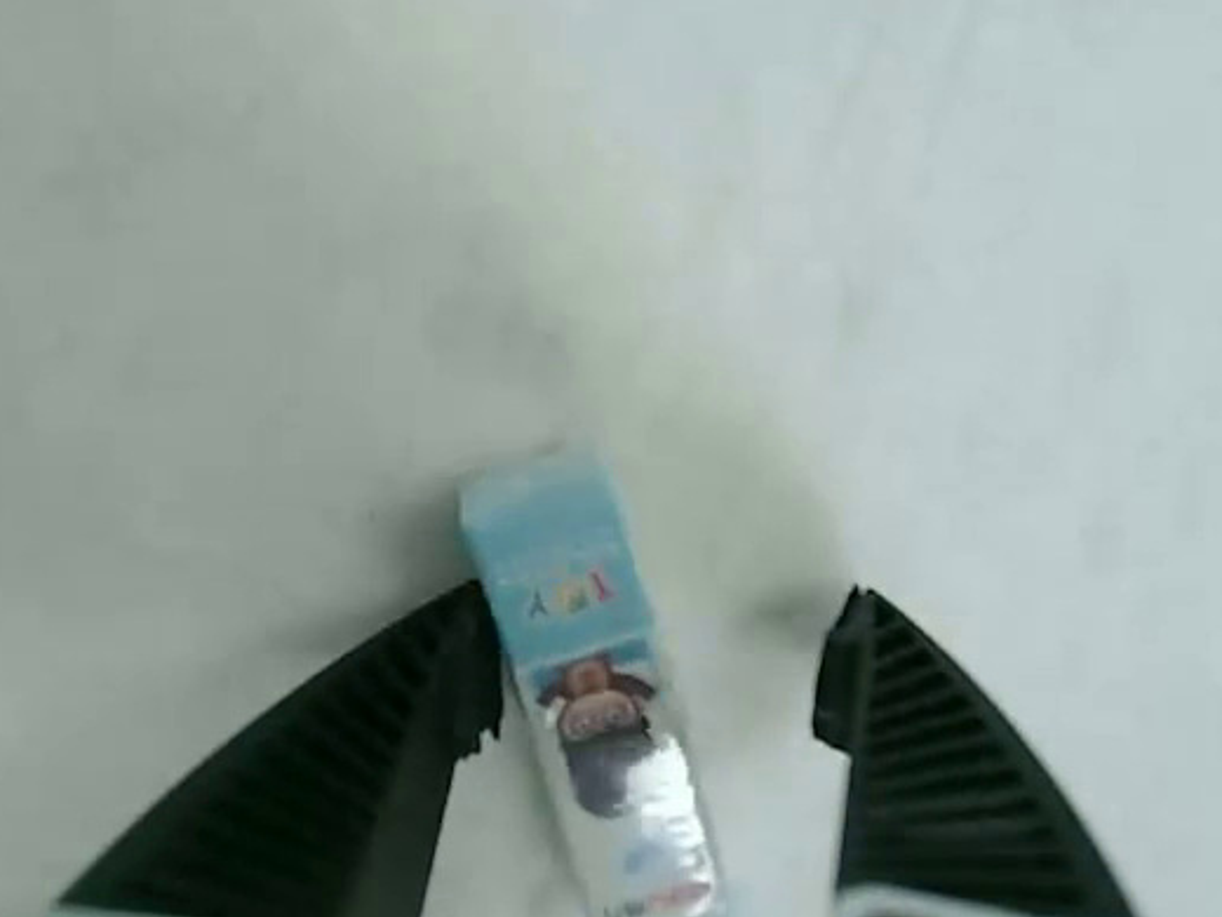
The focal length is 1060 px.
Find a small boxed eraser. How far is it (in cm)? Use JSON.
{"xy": [541, 523], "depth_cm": 11.6}
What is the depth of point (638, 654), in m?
0.12
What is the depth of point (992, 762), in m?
0.10
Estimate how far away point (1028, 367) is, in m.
0.13
